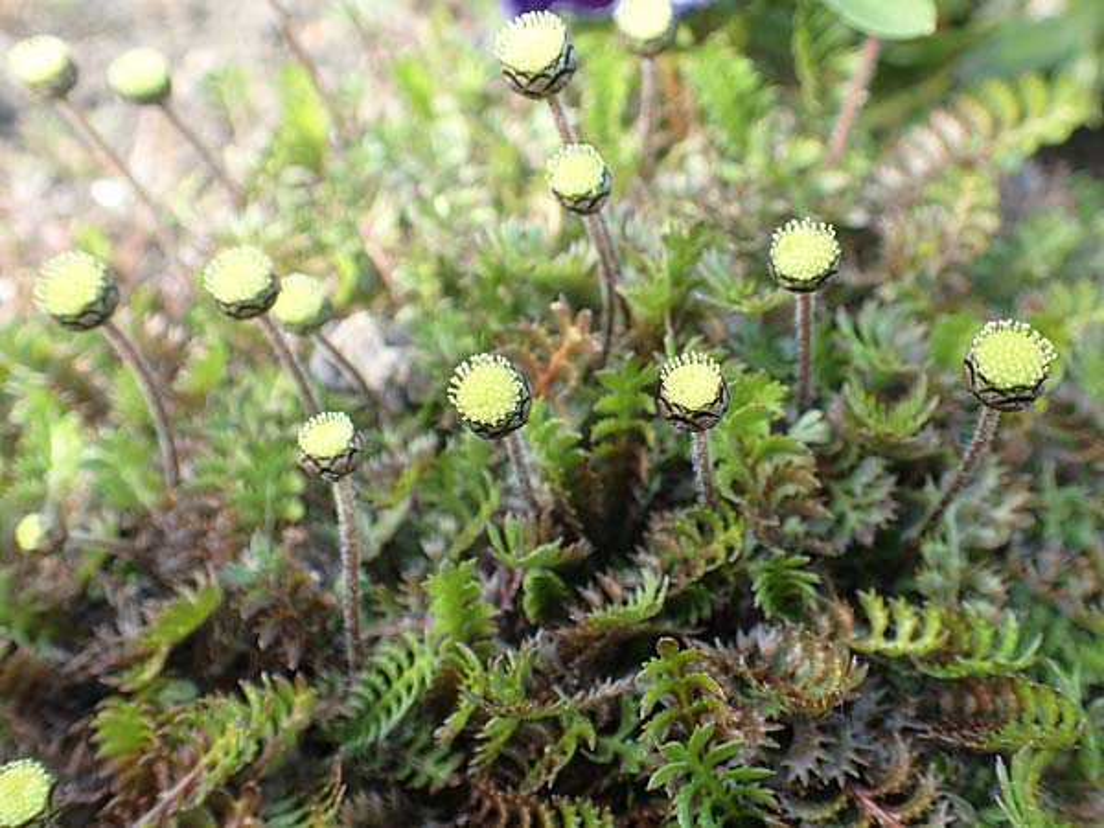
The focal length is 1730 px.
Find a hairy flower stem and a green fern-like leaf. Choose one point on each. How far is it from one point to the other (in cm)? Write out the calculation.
Hairy flower stem: pixel (350, 571), depth ≈ 16.3 cm
Green fern-like leaf: pixel (389, 690), depth ≈ 16.7 cm
Gap across the image ≈ 1.2 cm
Depth gap = 16.7 - 16.3 = 0.4 cm
Straight-line distance = √(gap across the image² + depth gap²) = √(1.2² + 0.4²) = 1.3 cm
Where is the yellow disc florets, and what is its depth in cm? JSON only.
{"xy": [1011, 356], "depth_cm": 15.0}
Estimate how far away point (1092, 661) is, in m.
0.173
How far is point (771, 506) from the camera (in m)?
0.171
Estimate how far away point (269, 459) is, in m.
0.179
